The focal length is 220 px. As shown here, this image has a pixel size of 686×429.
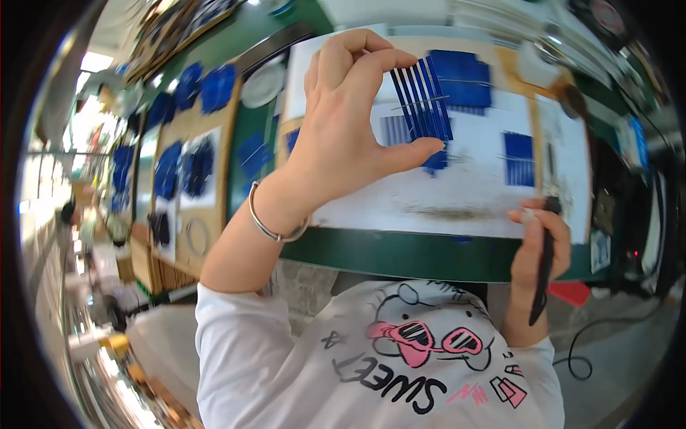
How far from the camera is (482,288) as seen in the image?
36.9 cm

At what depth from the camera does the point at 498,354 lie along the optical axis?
20.0 cm

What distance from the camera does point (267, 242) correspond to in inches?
7.31

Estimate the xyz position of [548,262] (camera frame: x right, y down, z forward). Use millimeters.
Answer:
(192, 45, 154)

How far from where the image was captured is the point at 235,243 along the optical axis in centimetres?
18.7

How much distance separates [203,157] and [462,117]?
1.471 feet

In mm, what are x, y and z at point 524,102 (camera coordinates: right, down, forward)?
(225, -155, 201)

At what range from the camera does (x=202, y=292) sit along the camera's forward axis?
206 mm

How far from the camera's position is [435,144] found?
6.07 inches

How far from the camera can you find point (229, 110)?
0.339m

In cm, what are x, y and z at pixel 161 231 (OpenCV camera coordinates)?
(-51.1, 3.6, 40.4)

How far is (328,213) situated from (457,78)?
247 mm

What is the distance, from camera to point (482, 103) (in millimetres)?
216

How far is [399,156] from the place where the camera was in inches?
5.92

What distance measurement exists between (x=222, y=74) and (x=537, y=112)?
57.3 cm
